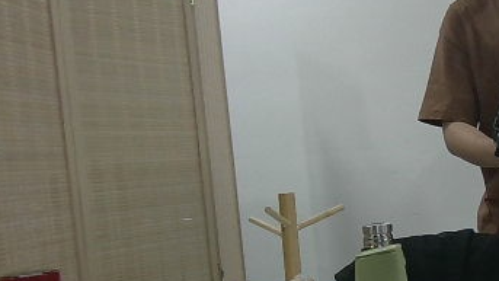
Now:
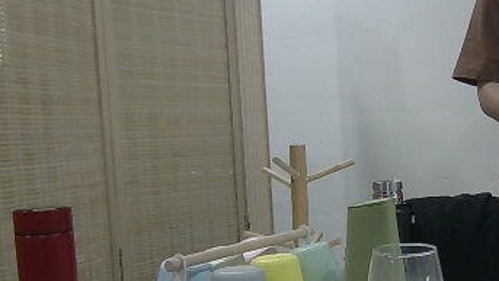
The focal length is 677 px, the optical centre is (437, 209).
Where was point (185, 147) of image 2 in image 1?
[154, 197]
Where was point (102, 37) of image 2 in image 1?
[66, 89]
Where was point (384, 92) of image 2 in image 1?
[350, 131]
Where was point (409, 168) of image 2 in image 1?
[379, 206]
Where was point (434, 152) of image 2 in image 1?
[403, 188]
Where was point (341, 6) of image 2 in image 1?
[302, 48]
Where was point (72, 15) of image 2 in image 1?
[34, 68]
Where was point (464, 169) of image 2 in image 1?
[434, 204]
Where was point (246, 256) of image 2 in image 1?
out of view
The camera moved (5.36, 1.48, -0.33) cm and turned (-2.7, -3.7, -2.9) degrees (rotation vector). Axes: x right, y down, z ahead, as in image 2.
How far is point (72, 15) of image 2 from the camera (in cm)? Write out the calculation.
In image 1: (34, 68)
Lens distortion: small
With the camera's turn undone = (34, 68) rotated by (2.7, 3.7, 2.9) degrees = (95, 21)
Parallax in x = 95 - 72 = 23 px
Pixels from centre = 95 - 437 = -342 px
Depth = (focal length * move right - pixels from centre * move ahead) / parallax = (677 * 5.36 - (-342) * (-0.33)) / 23 = (3628.72 - 112.86) / 23 = 3515.86 / 23 = 152.9 cm
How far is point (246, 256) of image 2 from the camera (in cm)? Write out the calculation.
In image 1: out of view, so can't triangulate
Estimated depth: about 85.6 cm
